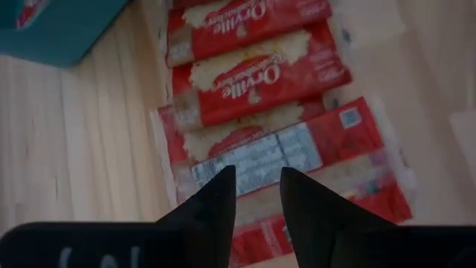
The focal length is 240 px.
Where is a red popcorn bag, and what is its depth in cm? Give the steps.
Pixel: (232, 85)
Endpoints: (174, 103), (336, 53)
Size in the image = √((336 - 174)² + (103 - 53)²) = 170 px
Actual size ≈ 14.9 cm
Depth = focal length × actual size / size in the image = 240 × 14.9 / 170 = 21.0 cm
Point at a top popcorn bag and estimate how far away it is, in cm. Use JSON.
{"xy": [212, 28], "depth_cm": 22.9}
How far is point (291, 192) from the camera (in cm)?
8.7
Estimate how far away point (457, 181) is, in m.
0.177
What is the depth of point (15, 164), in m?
0.310
